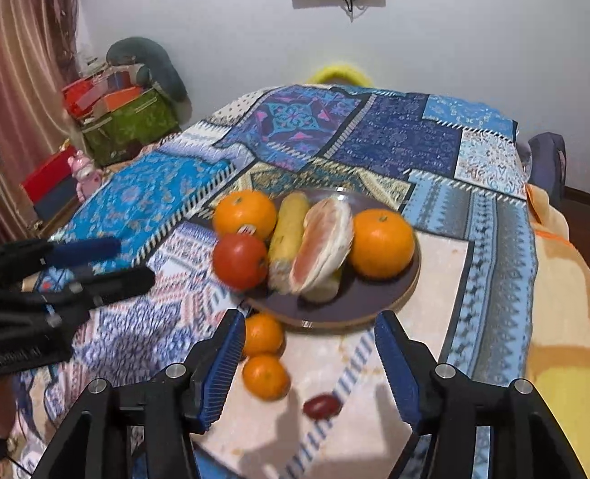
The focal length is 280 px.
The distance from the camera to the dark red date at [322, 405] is 173 mm.
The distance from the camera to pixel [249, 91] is 1351 mm.
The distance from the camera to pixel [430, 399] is 63 mm.
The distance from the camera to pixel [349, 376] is 197 mm.
